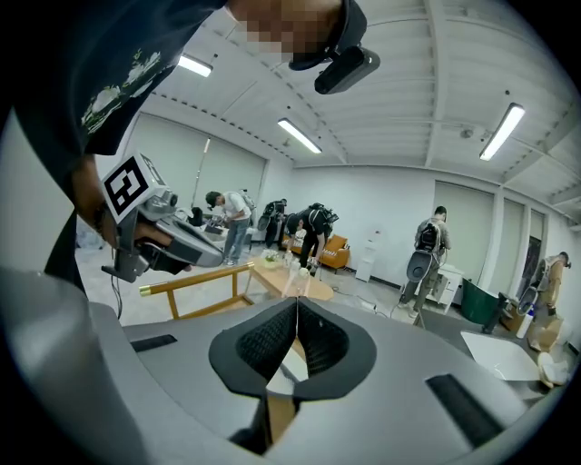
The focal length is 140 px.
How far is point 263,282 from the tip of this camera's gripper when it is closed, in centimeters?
120.0

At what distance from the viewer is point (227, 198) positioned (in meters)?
1.98

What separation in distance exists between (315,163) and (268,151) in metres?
1.41

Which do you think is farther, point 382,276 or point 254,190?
point 254,190

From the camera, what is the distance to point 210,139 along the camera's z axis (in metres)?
2.53

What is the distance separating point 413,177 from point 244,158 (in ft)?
13.51

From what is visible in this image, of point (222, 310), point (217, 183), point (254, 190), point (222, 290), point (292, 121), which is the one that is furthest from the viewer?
point (254, 190)

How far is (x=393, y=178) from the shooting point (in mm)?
2602

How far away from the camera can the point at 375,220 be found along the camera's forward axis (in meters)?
2.84

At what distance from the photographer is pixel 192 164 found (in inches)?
96.27

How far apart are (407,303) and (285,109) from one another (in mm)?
3841

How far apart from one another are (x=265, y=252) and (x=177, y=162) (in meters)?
2.96

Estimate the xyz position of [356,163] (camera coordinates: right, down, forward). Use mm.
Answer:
(1420, -1653, 3000)

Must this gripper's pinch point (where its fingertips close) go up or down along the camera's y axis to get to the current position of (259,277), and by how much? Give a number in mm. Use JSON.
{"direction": "down", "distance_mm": 379}

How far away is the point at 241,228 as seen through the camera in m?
2.24

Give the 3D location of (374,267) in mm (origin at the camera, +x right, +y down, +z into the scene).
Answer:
(1701, 793, 2777)

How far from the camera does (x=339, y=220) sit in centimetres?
338.4

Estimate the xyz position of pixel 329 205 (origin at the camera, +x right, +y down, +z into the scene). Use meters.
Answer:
(0.854, -0.694, 3.560)

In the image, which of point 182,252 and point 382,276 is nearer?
point 182,252

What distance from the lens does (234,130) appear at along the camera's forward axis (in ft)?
8.83

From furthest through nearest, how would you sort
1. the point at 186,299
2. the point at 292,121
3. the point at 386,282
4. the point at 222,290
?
the point at 386,282 > the point at 292,121 > the point at 222,290 > the point at 186,299

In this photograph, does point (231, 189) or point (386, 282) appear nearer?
point (386, 282)

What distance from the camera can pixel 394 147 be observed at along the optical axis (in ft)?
7.12

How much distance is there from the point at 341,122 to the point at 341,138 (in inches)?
21.09

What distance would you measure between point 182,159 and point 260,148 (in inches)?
78.01

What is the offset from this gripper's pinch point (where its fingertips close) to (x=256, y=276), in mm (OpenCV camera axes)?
(-396, 384, 1167)

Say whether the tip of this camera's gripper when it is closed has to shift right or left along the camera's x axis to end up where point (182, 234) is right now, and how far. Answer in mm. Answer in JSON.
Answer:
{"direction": "left", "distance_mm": 142}
